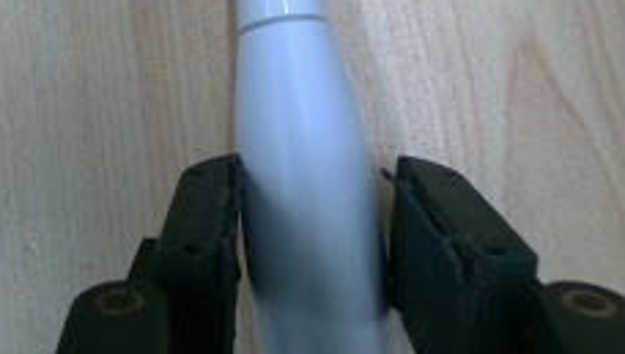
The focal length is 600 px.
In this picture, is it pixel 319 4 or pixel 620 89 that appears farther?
pixel 620 89

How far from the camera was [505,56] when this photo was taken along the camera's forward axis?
12.0 cm

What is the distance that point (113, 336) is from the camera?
6.4 cm

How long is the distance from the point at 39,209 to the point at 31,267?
1.2 cm

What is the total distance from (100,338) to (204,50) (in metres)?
0.069

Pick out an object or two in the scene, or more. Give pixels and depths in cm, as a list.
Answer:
- white handle (289, 113): 9.0 cm

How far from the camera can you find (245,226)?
9.5cm

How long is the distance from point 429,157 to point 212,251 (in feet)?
0.197

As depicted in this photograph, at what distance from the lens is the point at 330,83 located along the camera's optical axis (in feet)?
0.301

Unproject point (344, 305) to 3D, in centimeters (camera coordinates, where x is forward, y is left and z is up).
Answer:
(9.1, -0.5, -1.9)

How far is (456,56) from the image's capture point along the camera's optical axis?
0.393ft

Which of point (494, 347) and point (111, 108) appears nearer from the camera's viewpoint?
point (494, 347)

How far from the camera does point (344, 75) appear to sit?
9.6cm

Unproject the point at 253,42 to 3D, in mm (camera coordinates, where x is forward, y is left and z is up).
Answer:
(92, 9, 21)

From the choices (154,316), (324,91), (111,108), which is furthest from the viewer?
(111,108)

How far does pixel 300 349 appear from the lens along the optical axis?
91 millimetres

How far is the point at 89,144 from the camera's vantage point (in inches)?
4.57

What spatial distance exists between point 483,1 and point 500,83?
0.017 meters
